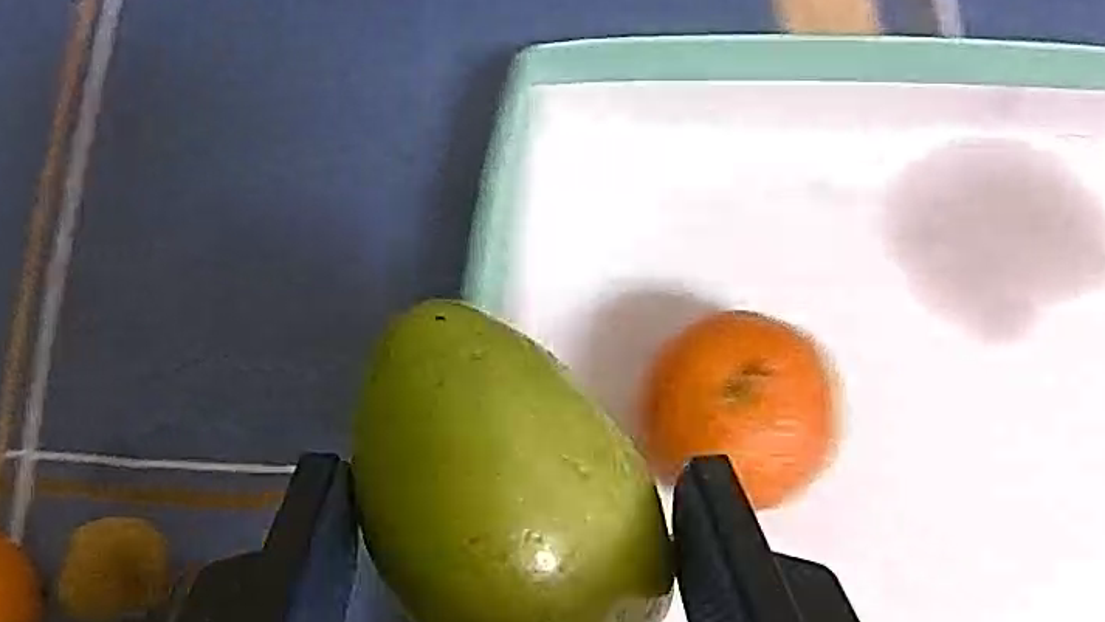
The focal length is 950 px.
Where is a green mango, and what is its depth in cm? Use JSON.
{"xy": [504, 517], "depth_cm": 10.4}
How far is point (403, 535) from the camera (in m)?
0.109
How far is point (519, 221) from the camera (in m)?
0.197
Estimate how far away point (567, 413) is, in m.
0.112
